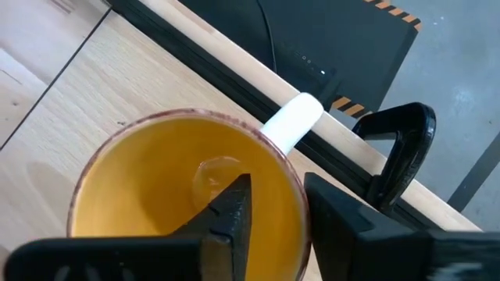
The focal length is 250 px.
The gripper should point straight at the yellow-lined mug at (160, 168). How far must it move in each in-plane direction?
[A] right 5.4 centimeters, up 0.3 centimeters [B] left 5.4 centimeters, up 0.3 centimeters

[B] left 5.4 centimeters, up 0.3 centimeters

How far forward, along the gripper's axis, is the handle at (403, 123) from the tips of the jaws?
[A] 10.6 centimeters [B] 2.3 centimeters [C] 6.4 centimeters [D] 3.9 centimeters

[A] 10.6 centimeters

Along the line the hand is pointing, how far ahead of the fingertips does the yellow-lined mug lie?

0.8 centimeters

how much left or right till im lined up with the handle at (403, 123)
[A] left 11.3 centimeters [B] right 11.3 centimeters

[B] right 11.3 centimeters

